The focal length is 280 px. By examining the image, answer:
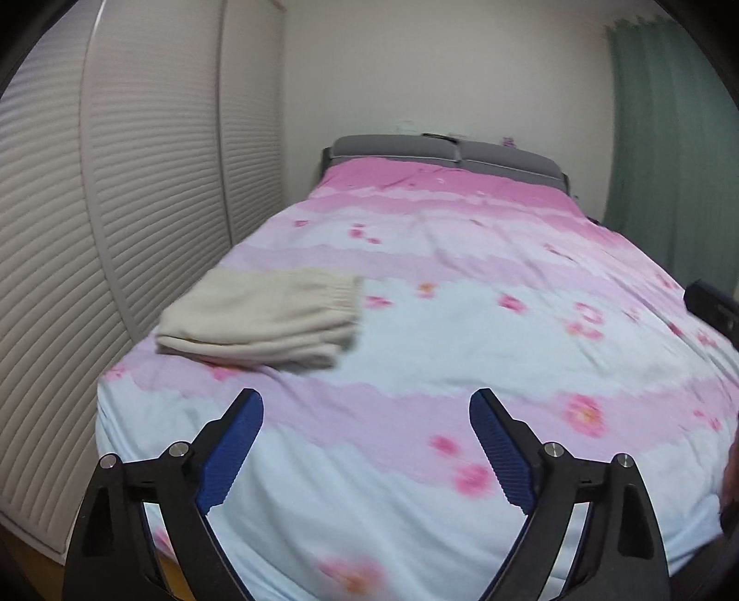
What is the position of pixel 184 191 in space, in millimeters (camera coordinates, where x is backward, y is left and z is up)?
(-1016, 849, 562)

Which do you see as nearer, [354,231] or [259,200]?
[354,231]

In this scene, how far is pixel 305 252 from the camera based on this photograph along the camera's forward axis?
661 mm

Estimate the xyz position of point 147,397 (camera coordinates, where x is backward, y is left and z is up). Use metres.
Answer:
(-0.274, 0.288, -0.109)

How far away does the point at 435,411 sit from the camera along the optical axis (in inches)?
12.91

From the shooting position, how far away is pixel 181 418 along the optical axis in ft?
0.880

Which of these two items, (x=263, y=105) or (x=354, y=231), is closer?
(x=354, y=231)

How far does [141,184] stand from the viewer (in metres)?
0.737

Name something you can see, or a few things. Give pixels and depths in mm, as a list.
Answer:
- bed (462, 370): 380 mm

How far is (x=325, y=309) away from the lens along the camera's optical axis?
0.406 m

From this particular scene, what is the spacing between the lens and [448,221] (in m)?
0.806

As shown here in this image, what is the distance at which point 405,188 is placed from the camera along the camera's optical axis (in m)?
1.272

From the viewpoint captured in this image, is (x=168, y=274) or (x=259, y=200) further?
(x=259, y=200)

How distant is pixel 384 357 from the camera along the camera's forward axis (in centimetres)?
40.6

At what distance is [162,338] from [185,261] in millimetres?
991

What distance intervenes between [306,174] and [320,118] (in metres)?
0.503

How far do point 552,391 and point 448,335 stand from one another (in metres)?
0.188

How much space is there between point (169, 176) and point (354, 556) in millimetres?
1368
